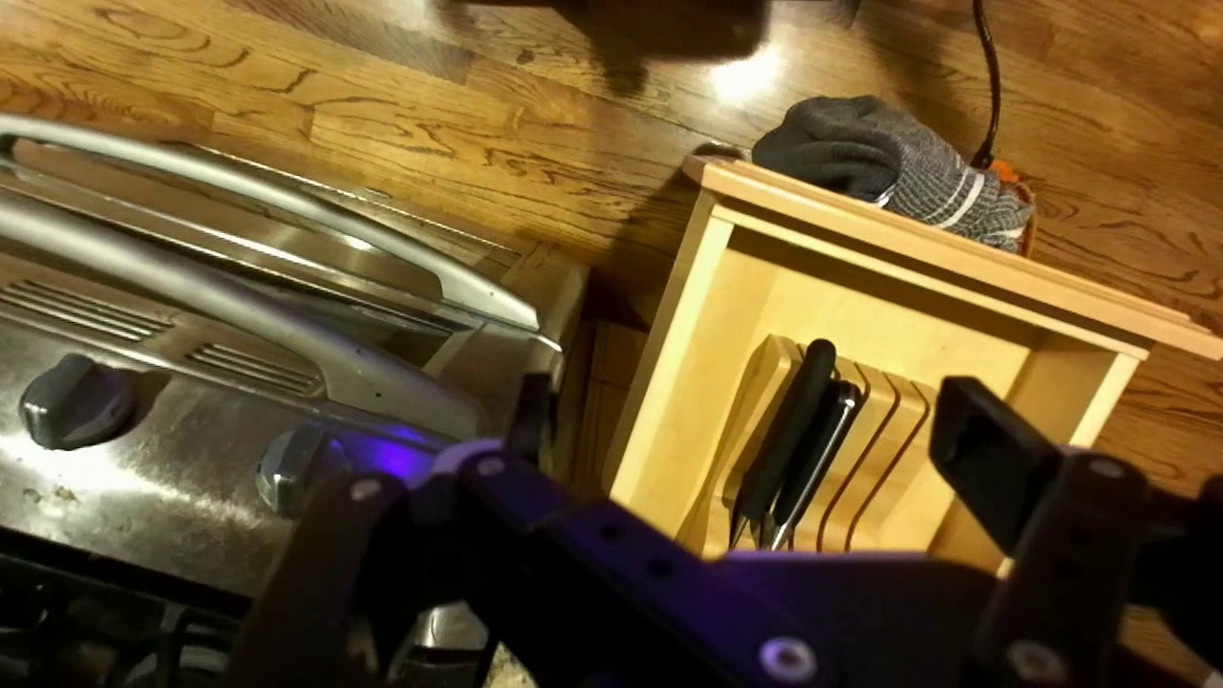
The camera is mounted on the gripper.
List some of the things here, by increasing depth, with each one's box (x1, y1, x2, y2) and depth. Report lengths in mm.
- stainless steel stove: [0, 115, 586, 686], 464 mm
- black handled knife: [759, 380, 864, 549], 467 mm
- wooden knife block: [603, 157, 1223, 570], 508 mm
- gray knit glove: [752, 97, 1032, 252], 510 mm
- black handled knife: [730, 339, 836, 549], 512 mm
- wooden knife block: [677, 335, 954, 556], 521 mm

